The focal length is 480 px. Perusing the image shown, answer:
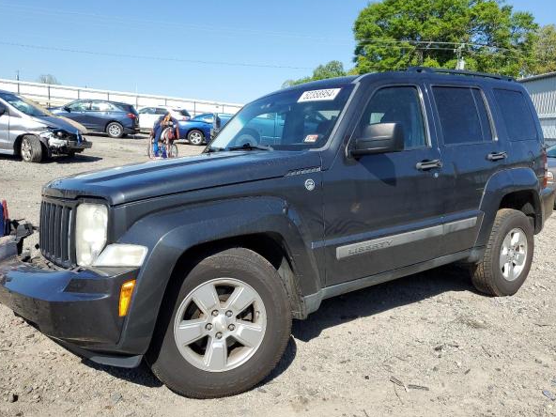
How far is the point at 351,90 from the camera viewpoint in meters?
3.51

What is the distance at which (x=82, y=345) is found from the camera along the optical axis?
2495mm

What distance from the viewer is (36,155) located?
11.7 metres

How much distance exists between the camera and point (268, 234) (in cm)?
289

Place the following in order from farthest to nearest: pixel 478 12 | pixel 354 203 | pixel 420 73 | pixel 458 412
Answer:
pixel 478 12, pixel 420 73, pixel 354 203, pixel 458 412

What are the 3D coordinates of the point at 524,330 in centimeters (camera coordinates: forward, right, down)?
(391, 200, 99)

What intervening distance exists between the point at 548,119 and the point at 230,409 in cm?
2575

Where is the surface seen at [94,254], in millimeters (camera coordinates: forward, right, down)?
(2552, -981, 244)

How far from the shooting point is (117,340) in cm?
242

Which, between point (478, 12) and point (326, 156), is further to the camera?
point (478, 12)

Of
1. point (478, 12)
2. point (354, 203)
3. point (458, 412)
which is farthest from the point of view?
point (478, 12)

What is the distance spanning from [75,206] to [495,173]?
3.51 metres

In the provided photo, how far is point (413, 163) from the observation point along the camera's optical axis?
3.64m

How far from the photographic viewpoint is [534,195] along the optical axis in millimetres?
4831

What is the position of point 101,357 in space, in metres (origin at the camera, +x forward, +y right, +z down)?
(2.55, -0.94, 0.80)

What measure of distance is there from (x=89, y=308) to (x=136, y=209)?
542 millimetres

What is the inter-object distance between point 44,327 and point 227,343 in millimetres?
993

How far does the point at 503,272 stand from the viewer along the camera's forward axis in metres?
4.59

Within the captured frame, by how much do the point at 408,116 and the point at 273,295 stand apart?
1892 millimetres

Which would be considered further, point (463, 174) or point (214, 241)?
point (463, 174)

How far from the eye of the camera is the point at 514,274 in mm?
4708

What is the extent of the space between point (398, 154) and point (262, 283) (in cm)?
152

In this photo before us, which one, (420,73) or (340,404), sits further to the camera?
(420,73)
